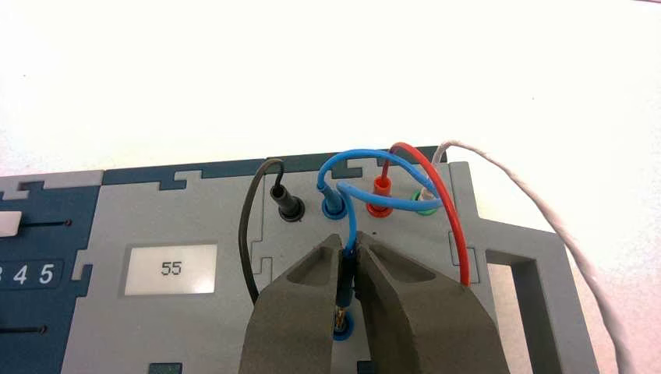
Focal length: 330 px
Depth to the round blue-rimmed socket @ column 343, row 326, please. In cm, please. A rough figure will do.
15
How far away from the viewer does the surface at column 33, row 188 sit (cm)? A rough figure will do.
20
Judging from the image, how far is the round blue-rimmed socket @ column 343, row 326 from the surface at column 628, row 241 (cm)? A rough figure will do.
22
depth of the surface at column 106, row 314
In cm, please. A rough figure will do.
17
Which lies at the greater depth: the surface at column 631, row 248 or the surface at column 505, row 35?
surface at column 505, row 35
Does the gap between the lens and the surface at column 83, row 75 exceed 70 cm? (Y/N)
N
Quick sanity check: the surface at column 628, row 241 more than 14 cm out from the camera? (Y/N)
Y
